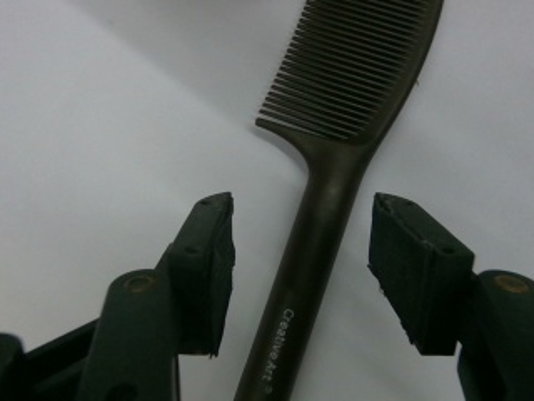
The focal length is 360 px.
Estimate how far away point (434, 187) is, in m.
0.14
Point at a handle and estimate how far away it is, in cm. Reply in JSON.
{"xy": [337, 162], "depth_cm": 13.0}
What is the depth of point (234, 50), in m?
0.14
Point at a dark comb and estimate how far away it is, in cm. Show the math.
Location: (351, 59)
Edge pixels: (294, 37), (410, 87)
Size in the image = √((410 − 294)² + (87 − 37)²) = 126 px
Real size ≈ 4.9 cm
Distance = focal length × real size ÷ size in the image = 360 × 4.9 ÷ 126 = 14.0 cm
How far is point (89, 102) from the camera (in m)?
0.14
